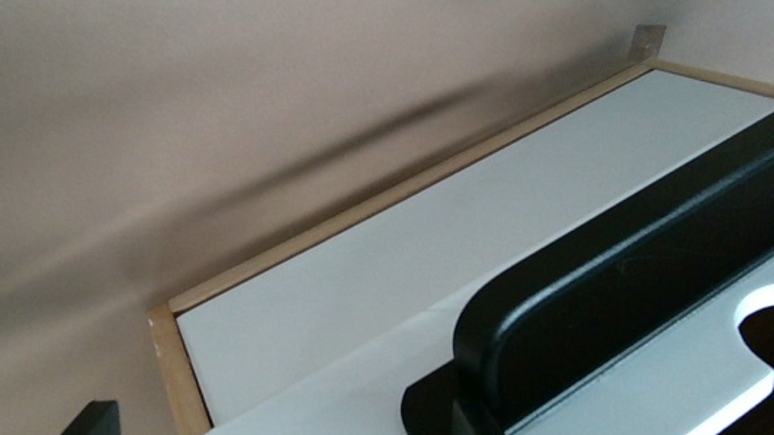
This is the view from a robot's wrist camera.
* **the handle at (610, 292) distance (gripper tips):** 9.7cm
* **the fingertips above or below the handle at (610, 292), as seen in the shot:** below
